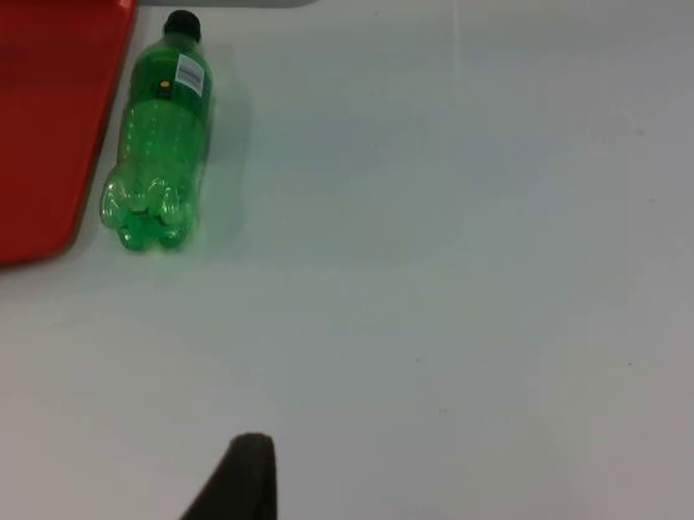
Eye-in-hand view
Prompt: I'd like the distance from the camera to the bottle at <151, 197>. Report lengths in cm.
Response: 48.8 cm

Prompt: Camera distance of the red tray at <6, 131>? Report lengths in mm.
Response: 599 mm

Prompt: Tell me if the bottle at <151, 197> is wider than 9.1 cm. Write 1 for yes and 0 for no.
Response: 0

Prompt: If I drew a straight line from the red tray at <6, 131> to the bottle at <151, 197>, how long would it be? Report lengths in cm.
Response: 18.5 cm

